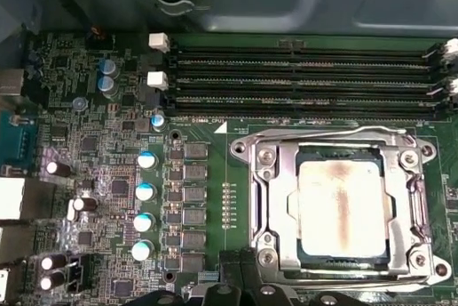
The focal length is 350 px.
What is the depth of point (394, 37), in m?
0.19
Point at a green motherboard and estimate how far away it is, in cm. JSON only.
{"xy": [101, 138], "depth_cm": 17.6}
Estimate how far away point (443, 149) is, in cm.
17.6
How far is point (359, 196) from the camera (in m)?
0.16
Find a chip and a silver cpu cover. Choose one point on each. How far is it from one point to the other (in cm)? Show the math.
Chip: pixel (193, 215), depth ~ 16.1 cm
Silver cpu cover: pixel (338, 209), depth ~ 16.1 cm
Offset across the image ~ 6.7 cm
Depth offset = 16.1 - 16.1 = 0.0 cm
Distance = sqrt(offset across the image**2 + depth offset**2) = sqrt(6.7**2 + 0.0**2) = 6.7 cm
